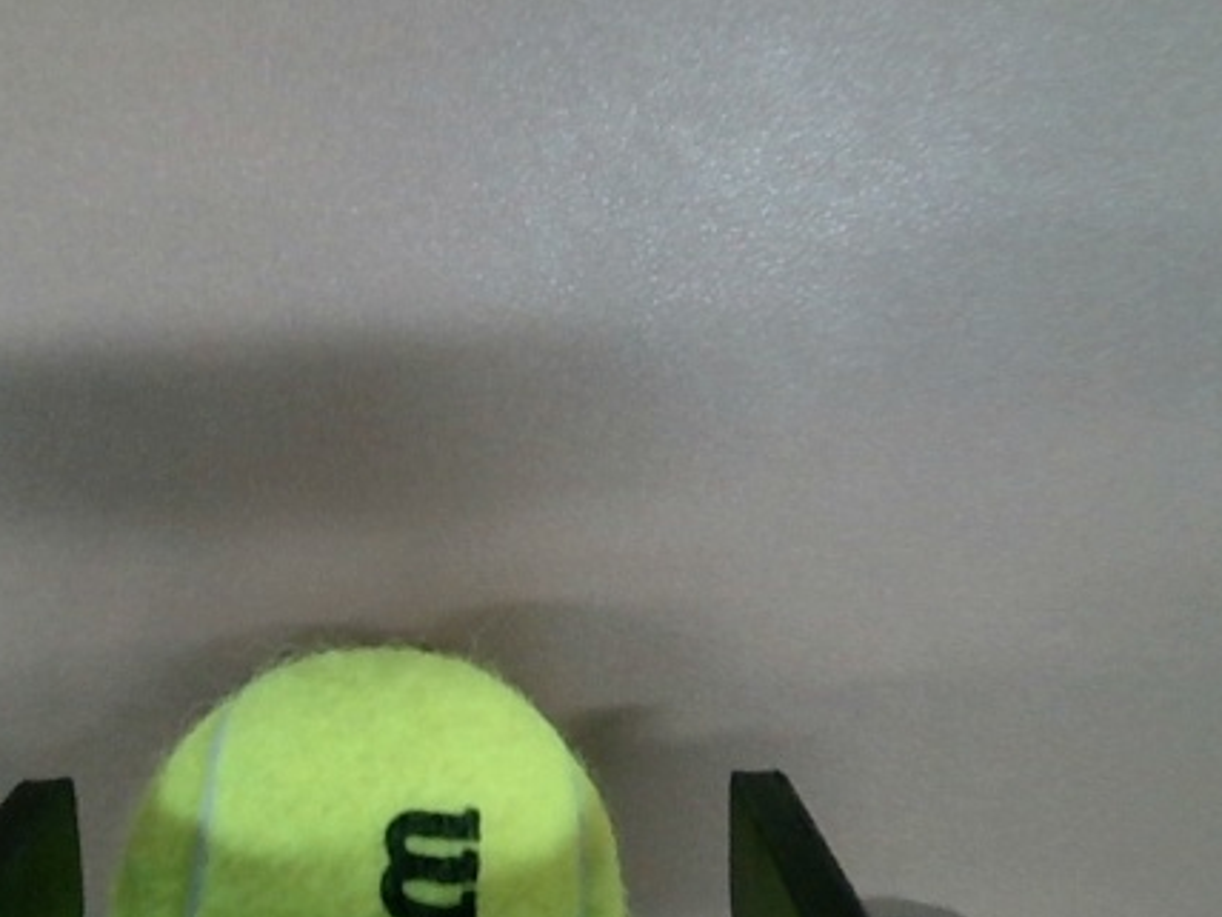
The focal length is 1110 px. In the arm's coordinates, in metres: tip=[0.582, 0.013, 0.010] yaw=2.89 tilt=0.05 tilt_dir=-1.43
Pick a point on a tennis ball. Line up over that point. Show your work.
Tennis ball: pixel (372, 881)
Spot straight below the gripper: (405, 795)
Error right in the picture: about -0.001 m
Error up in the picture: about 0.007 m, ignoring height (the point only appears below the landing spot because of the viewpoint)
Picture right, in the arm's axes = (cos(yaw), sin(yaw)) = (cos(2.89), sin(2.89)) = (-0.969, 0.249)
Picture up, in the arm's axes = (-sin(yaw), cos(yaw)) = (-0.249, -0.969)
Move = error right * picture right + error up * picture up = -0.001 * (-0.969, 0.249) + 0.007 * (-0.249, -0.969) = (-0.001, -0.007) m
Goal = tip + move = (0.582, 0.013) + (-0.001, -0.007) = (0.581, 0.006) m
Distance to move = sqrt((-0.001)^2 + (-0.007)^2) = 0.007 m
Lined up already (within 0.02 m)? 0.007 < 0.02, so yes
